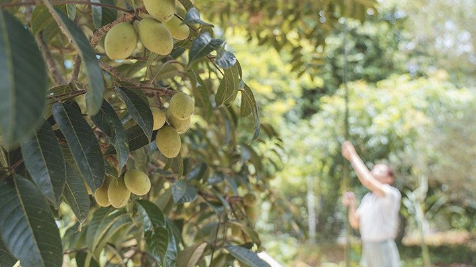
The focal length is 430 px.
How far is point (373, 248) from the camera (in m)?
3.24
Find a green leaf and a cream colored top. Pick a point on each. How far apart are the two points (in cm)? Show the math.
Green leaf: at (28, 229), depth ~ 46.0 cm
Cream colored top: at (379, 215), depth ~ 315.1 cm
Difference across the image ~ 128.6 cm
Depth difference = 315.1 - 46.0 = 269.1 cm
Distance = sqrt(difference across the image**2 + depth difference**2) = sqrt(128.6**2 + 269.1**2) = 298.2 cm
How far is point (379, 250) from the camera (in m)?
3.18
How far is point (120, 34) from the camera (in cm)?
54.3
